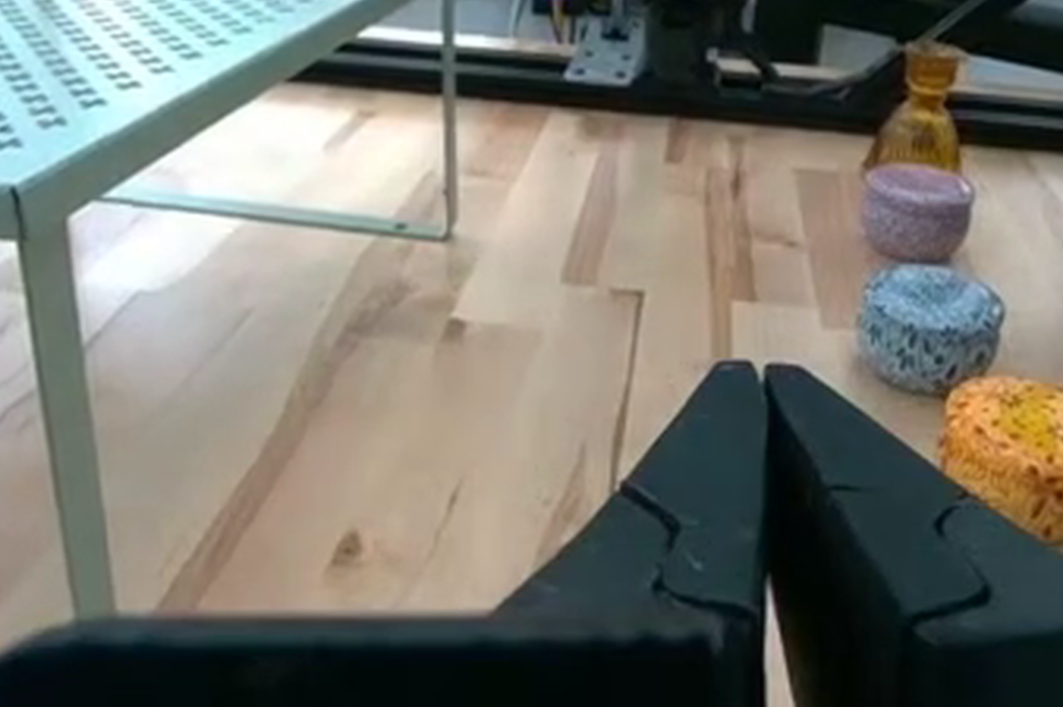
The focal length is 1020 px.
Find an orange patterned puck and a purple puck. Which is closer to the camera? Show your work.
Orange patterned puck: pixel (1026, 441), depth ≈ 36.2 cm
Purple puck: pixel (916, 199), depth ≈ 57.3 cm
Compare the depths: 36.2 < 57.3
Answer: orange patterned puck
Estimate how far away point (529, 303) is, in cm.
50.6
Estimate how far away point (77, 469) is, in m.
0.246
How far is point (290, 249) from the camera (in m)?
0.534
